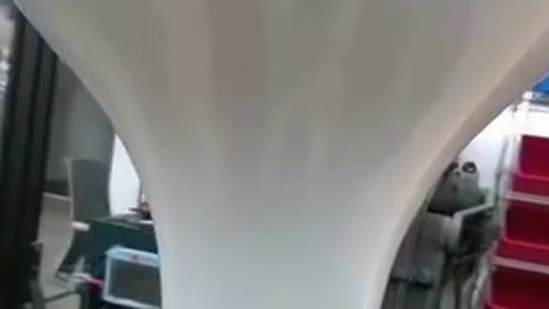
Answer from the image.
In camera coordinates, the spot at pixel (323, 47) has a depth of 67mm.
The distance between the camera and the spot at pixel (306, 75) comes out to 68mm.
The spot at pixel (220, 268) sits 79mm from the camera.
The straight-line distance between the spot at pixel (510, 145) and the spot at pixel (231, 244) is 3082mm.
Out of the spot at pixel (231, 244) and the spot at pixel (510, 145), the one further from the camera is the spot at pixel (510, 145).
